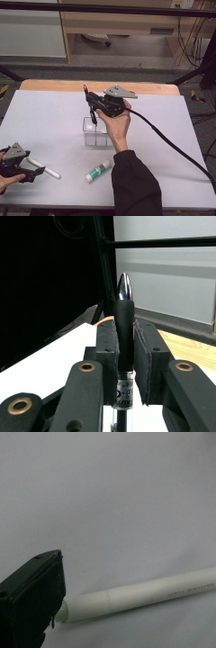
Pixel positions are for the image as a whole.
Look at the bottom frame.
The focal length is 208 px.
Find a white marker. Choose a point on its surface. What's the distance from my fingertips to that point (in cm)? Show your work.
Where the fingertips would meet: pixel (151, 560), depth: about 11.4 cm
White marker: pixel (160, 592), depth: about 11.6 cm
Forward = object depth - fingertip depth = 11.6 - 11.4 = 0.2 cm
Right of the fingertips: about 0.6 cm
Down from the fingertips: about 1.8 cm
Straight-line distance = sqrt(forward^2 + right^2 + down^2) = sqrt(0.2^2 + 0.6^2 + 1.8^2) = 1.9 cm
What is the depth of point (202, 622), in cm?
11.8
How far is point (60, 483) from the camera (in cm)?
16.5
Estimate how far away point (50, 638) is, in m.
0.11
